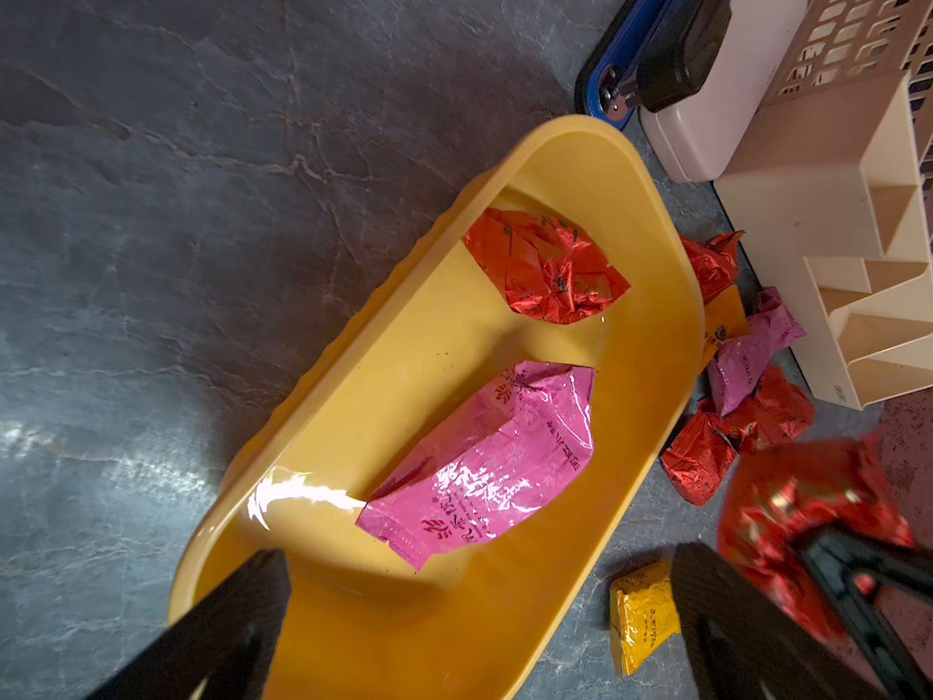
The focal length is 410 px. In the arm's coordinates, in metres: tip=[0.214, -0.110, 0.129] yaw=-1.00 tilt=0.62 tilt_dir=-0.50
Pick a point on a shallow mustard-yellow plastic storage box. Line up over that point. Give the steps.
Shallow mustard-yellow plastic storage box: at (447, 631)
Where the gripper would land: (352, 408)
Offset right in the image ~ 0.036 m
Offset up in the image ~ -0.115 m
Image right, in the arm's axes = (cos(yaw), sin(yaw)) = (cos(-1.00), sin(-1.00)) = (0.540, -0.841)
Image up, in the arm's axes = (-sin(yaw), cos(yaw)) = (0.841, 0.540)
Move = offset right * image right + offset up * image up = 0.036 * (0.540, -0.841) + (-0.115) * (0.841, 0.540) = (-0.077, -0.092) m
Target = tip + move = (0.214, -0.110) + (-0.077, -0.092) = (0.137, -0.202) m
Distance to move = sqrt((-0.077)**2 + (-0.092)**2) = 0.120 m
Lined up before moving (within 0.02 m)? 0.120 >= 0.02, so no
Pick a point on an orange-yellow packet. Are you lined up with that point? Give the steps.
Orange-yellow packet: at (728, 327)
Where the gripper would land: (352, 408)
Offset right in the image ~ 0.254 m
Offset up in the image ~ 0.019 m
Image right, in the arm's axes = (cos(yaw), sin(yaw)) = (cos(-1.00), sin(-1.00)) = (0.540, -0.841)
Image up, in the arm's axes = (-sin(yaw), cos(yaw)) = (0.841, 0.540)
Move = offset right * image right + offset up * image up = 0.254 * (0.540, -0.841) + 0.019 * (0.841, 0.540) = (0.153, -0.203) m
Target = tip + move = (0.214, -0.110) + (0.153, -0.203) = (0.367, -0.313) m
Distance to move = sqrt(0.153**2 + (-0.203)**2) = 0.254 m
Lined up (within 0.02 m)? 0.254 >= 0.02, so no
